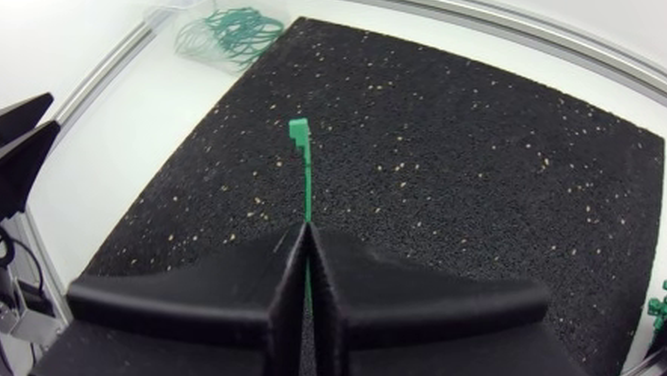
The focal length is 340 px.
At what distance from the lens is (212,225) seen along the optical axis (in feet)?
1.236

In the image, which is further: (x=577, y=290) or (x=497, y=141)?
(x=497, y=141)

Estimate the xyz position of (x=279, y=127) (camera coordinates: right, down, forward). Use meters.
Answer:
(-0.067, -0.075, 0.422)

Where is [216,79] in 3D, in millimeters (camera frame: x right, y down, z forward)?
(-190, -174, 515)

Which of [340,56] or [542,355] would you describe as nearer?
[542,355]

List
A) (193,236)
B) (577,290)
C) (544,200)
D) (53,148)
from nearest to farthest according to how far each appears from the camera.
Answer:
(577,290), (544,200), (193,236), (53,148)

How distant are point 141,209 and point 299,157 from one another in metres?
0.227

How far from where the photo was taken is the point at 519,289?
0.138ft

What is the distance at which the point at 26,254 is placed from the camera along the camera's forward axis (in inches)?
15.18

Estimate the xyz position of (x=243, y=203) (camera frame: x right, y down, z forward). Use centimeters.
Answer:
(-10.1, 1.9, 38.2)

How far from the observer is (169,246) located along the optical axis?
0.374 meters

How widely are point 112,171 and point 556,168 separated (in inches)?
24.29

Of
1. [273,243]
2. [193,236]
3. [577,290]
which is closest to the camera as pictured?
[273,243]

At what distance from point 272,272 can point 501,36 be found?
515 mm

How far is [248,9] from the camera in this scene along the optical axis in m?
0.469

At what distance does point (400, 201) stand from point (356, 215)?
0.046 metres

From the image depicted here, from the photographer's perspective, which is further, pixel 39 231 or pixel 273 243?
pixel 39 231

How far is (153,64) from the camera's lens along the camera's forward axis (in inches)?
23.06

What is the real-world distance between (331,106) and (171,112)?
0.271 metres

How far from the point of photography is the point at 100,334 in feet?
0.119

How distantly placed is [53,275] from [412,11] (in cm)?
71.0

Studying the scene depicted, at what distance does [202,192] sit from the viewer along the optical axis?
1.314ft

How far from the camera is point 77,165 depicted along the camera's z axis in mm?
501
